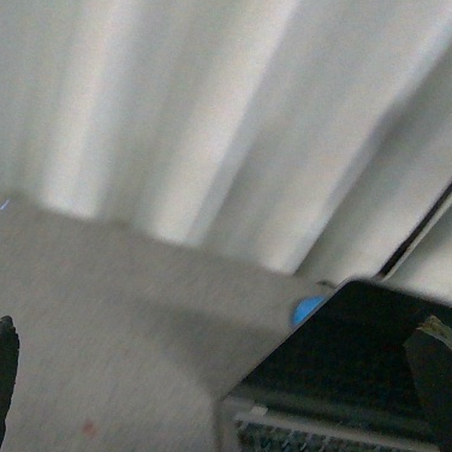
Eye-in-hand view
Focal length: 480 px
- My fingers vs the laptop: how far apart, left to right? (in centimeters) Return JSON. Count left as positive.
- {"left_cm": -14.1}
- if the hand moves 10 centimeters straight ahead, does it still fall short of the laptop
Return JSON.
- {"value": true}
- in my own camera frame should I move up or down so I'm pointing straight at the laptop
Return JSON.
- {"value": "down"}
